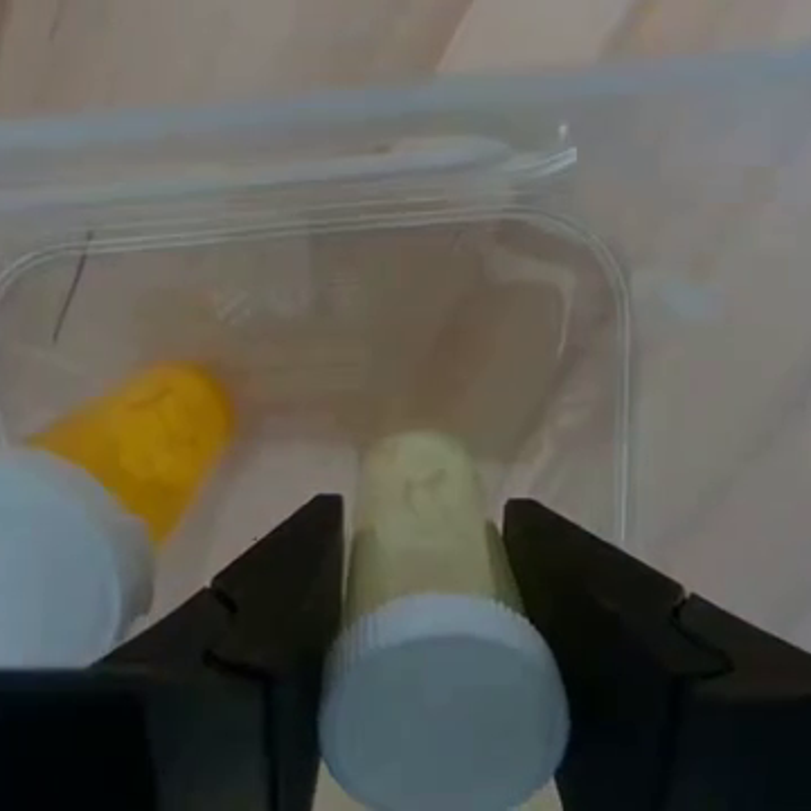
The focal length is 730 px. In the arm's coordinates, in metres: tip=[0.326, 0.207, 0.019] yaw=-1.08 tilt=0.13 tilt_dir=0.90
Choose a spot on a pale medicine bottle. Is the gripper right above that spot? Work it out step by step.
Pale medicine bottle: at (424, 508)
Spot straight below the gripper: (437, 539)
Error right in the picture ≈ -0.002 m
Error up in the picture ≈ 0.008 m
Picture right, in the arm's axes = (cos(yaw), sin(yaw)) = (cos(-1.08), sin(-1.08)) = (0.471, -0.882)
Picture up, in the arm's axes = (-sin(yaw), cos(yaw)) = (0.882, 0.471)
Move = error right × picture right + error up × picture up = -0.002 × (0.471, -0.882) + 0.008 × (0.882, 0.471) = (0.006, 0.006) m
Goal = tip + move = (0.326, 0.207) + (0.006, 0.006) = (0.332, 0.213) m
Length of the move = √(0.006² + 0.006²) = 0.008 m
Lined up (within 0.02 m)? 0.008 < 0.02, so yes
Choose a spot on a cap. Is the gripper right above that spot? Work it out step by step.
Cap: at (444, 703)
Spot straight below the gripper: (437, 539)
Error right in the picture ≈ 0.000 m
Error up in the picture ≈ -0.002 m
Picture right, in the arm's axes = (cos(yaw), sin(yaw)) = (cos(-1.08), sin(-1.08)) = (0.471, -0.882)
Picture up, in the arm's axes = (-sin(yaw), cos(yaw)) = (0.882, 0.471)
Move = error right × picture right + error up × picture up = 0.000 × (0.471, -0.882) + (-0.002) × (0.882, 0.471) = (-0.002, -0.001) m
Goal = tip + move = (0.326, 0.207) + (-0.002, -0.001) = (0.324, 0.206) m
Length of the move = √((-0.002)² + (-0.001)²) = 0.002 m
Lined up (within 0.02 m)? 0.002 < 0.02, so yes
